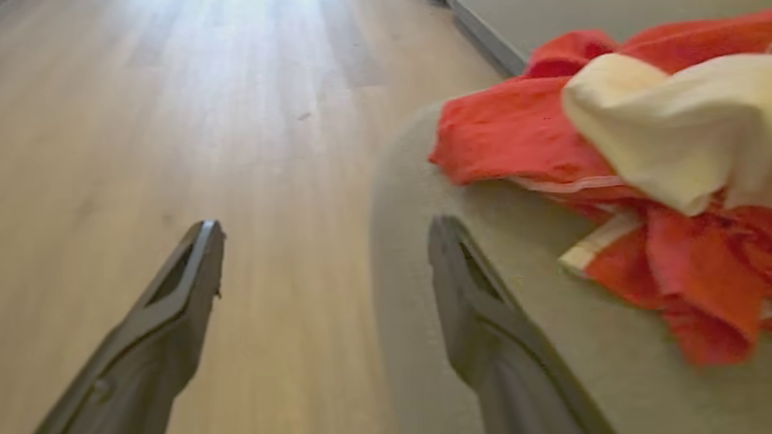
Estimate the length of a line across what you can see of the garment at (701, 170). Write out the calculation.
Physical size ≈ 16.8 cm
Edge pixels: (685, 23), (724, 363)
Size in pixels = sqrt((724 - 685)^2 + (363 - 23)^2) = 342 px
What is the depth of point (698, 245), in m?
0.224
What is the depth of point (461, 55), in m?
1.432
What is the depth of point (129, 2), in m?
2.194
